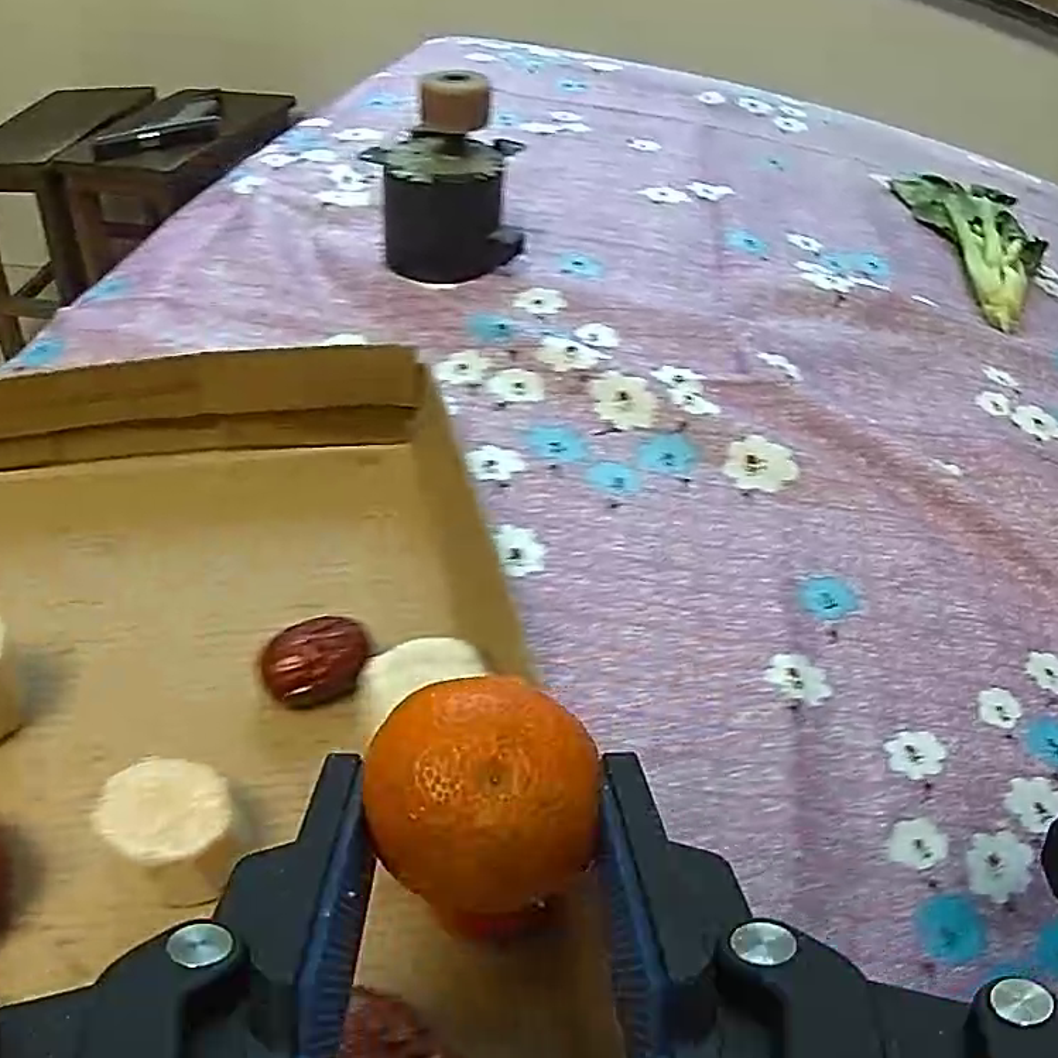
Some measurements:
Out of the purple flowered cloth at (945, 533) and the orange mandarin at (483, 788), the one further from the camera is the purple flowered cloth.
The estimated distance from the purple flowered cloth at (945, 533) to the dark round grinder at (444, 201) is 251 millimeters.
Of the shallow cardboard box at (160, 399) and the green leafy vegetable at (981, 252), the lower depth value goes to the shallow cardboard box.
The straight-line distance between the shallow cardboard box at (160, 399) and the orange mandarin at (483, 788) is 219 millimeters.
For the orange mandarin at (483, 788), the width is 30 millimeters.
